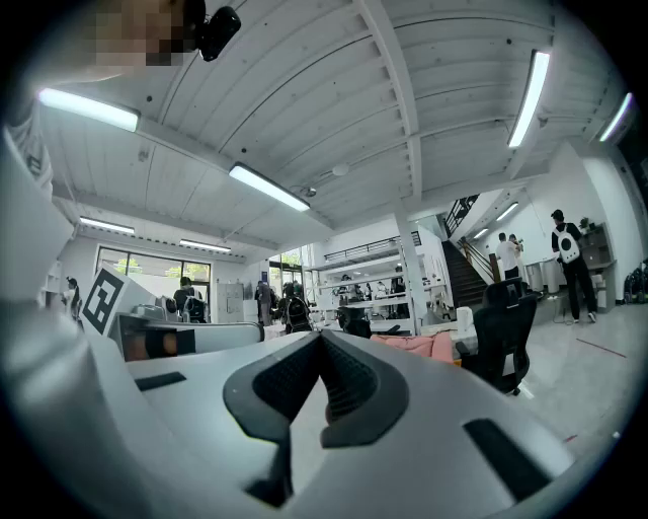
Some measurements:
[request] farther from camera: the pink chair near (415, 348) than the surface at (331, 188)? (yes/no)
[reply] no
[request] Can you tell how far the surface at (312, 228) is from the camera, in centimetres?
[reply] about 371.9 centimetres
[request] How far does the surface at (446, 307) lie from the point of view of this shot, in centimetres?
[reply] about 361.0 centimetres
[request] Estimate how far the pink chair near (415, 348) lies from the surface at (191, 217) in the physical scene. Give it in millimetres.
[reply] about 3984 millimetres
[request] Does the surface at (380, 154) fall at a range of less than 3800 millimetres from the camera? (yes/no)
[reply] yes
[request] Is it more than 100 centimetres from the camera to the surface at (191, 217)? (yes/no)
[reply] yes
